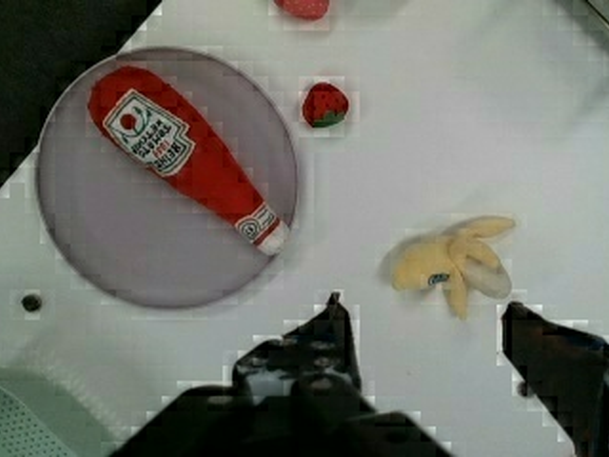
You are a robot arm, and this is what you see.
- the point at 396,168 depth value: 58.6 cm
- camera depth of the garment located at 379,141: Not in this picture
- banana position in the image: 450,265
